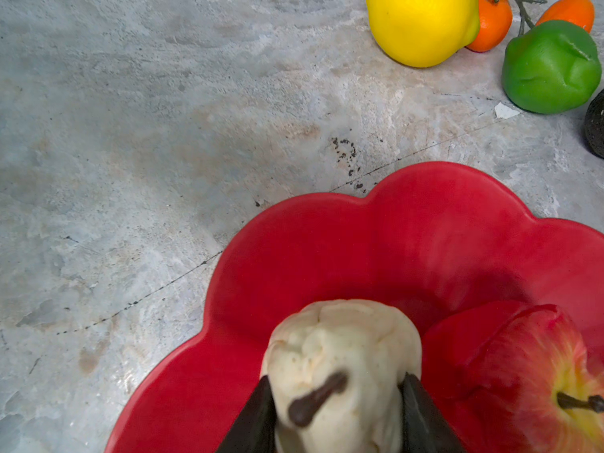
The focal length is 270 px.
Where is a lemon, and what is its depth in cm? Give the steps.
Pixel: (421, 30)
Endpoints: (372, 33), (477, 33)
Apparent span = 477 − 372 = 105 px
Real span ≈ 7.6 cm
Distance = focal length × real span ÷ apparent span = 270 × 7.6 ÷ 105 = 19.5 cm
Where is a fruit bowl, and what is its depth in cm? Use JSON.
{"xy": [437, 247], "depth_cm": 15.3}
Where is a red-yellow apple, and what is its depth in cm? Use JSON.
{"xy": [525, 398], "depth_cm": 9.1}
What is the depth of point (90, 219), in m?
0.166
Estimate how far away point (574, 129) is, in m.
0.221
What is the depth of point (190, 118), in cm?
19.3
